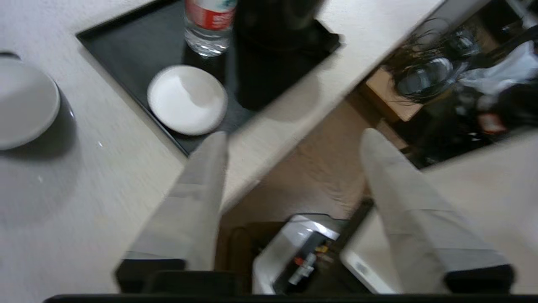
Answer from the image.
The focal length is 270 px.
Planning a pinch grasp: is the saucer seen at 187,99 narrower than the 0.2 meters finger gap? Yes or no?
Yes.
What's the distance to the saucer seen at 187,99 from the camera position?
Approx. 16.0 inches.
